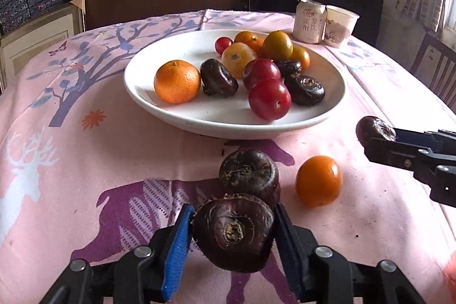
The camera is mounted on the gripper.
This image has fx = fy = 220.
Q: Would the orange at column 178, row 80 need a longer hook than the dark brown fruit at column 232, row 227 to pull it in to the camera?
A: Yes
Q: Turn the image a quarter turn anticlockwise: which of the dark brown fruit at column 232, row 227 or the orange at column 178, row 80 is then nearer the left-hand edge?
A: The orange
